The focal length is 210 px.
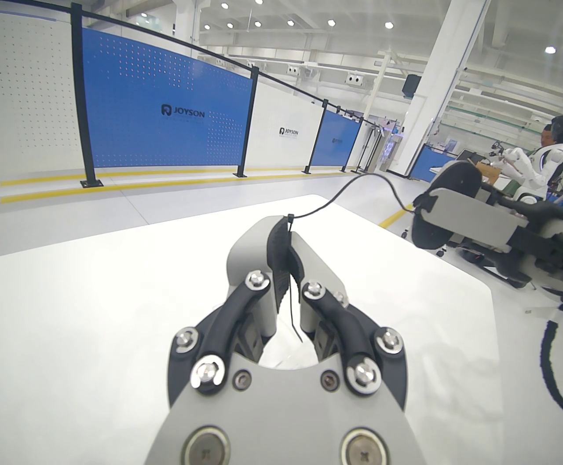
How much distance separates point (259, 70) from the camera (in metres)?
2.10

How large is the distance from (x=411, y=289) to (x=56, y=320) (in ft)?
1.81

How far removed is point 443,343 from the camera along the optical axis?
0.32 metres

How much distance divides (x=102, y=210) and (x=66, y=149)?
1.906ft

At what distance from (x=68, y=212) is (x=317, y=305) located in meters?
1.90

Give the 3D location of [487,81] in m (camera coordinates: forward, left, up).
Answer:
(3.843, -4.131, 3.110)

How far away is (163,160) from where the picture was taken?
1950 millimetres

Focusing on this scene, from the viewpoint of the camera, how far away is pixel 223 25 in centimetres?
469.6

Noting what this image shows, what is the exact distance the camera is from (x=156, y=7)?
3437 mm

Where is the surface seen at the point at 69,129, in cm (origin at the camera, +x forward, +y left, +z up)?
(140.6, 156.9, 74.7)

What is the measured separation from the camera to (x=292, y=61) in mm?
4951

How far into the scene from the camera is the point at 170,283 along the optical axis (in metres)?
0.30

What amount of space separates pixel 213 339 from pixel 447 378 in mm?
352

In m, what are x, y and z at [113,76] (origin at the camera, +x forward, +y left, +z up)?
(1.402, 1.239, 1.119)

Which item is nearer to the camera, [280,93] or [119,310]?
[119,310]

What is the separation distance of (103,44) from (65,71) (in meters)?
0.30

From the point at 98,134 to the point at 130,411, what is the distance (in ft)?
6.88

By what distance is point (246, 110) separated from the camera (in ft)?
7.31

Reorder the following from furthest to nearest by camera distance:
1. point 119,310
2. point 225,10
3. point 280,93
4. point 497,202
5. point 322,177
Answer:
point 225,10 → point 322,177 → point 280,93 → point 119,310 → point 497,202

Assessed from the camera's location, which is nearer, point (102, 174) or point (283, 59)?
point (102, 174)

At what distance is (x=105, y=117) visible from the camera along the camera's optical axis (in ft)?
4.93

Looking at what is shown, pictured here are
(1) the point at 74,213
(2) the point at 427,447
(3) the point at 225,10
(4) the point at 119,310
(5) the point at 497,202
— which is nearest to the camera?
(5) the point at 497,202

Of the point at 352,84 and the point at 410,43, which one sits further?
the point at 352,84
